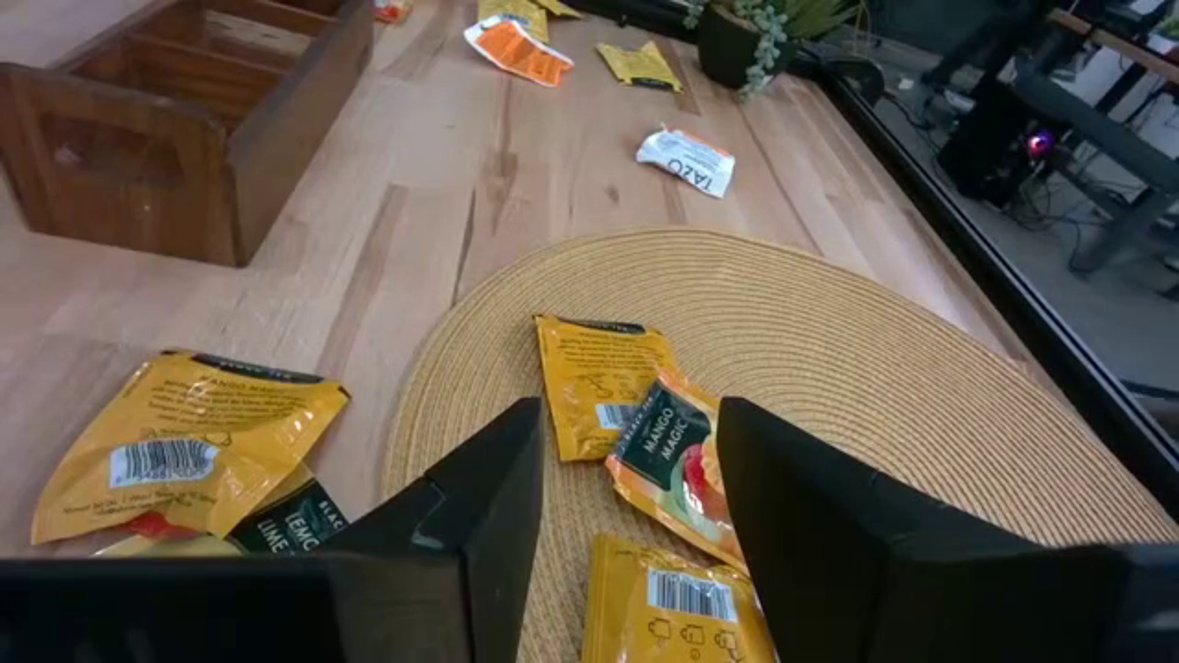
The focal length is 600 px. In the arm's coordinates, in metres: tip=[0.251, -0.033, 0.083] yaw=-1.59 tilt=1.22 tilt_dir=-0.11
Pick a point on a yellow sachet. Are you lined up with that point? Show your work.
Yellow sachet: pixel (190, 448)
Spot straight below the gripper: (539, 639)
Gap right in the picture ≈ -0.107 m
Gap up in the picture ≈ 0.034 m
Picture right, in the arm's axes = (cos(yaw), sin(yaw)) = (cos(-1.59), sin(-1.59)) = (-0.019, -1.000)
Picture up, in the arm's axes = (-sin(yaw), cos(yaw)) = (1.000, -0.019)
Move = gap right × picture right + gap up × picture up = -0.107 × (-0.019, -1.000) + 0.034 × (1.000, -0.019) = (0.036, 0.106) m
Goal = tip + move = (0.251, -0.033) + (0.036, 0.106) = (0.287, 0.073) m
Length of the move = √(0.036² + 0.106²) = 0.112 m
Lined up (within 0.02 m)? 0.112 ≥ 0.02, so no
